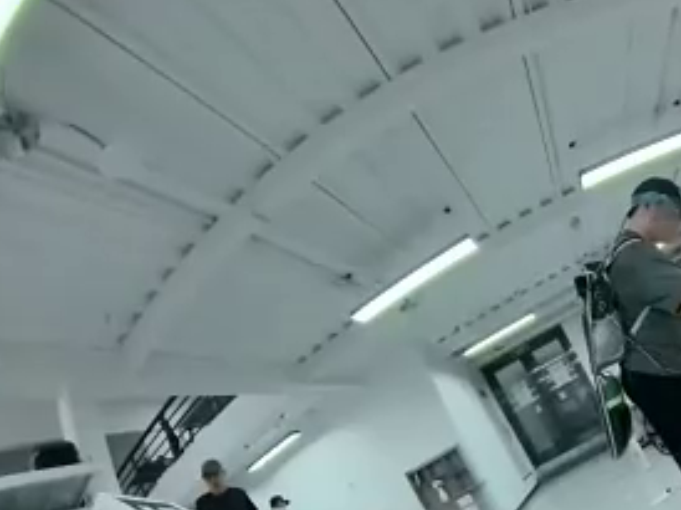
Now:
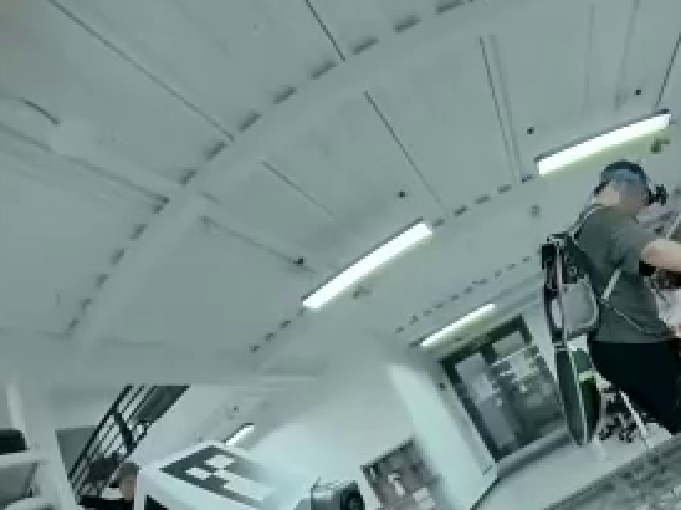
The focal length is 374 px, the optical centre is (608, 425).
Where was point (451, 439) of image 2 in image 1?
[492, 445]
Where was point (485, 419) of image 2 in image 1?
[525, 426]
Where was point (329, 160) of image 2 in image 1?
[376, 178]
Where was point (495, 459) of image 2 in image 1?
[535, 465]
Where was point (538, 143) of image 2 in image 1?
[579, 156]
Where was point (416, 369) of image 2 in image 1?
[458, 378]
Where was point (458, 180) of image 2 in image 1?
[502, 195]
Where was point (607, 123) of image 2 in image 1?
[647, 135]
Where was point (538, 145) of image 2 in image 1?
[579, 159]
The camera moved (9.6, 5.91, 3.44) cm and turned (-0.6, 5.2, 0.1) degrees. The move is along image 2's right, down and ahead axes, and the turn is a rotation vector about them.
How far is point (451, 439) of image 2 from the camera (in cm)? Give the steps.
Match in image 1: (492, 445)
Lens distortion: too large to triangulate
Depth ≈ 486.9 cm
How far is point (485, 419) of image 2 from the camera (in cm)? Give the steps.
Match in image 1: (525, 426)
Lens distortion: small
Without the rotation = (525, 426) rotated by (0.6, -5.2, -0.1) degrees = (489, 422)
Disparity in x = 489 - 485 = 4 px, too small to triangulate
Depth ≈ 504.3 cm
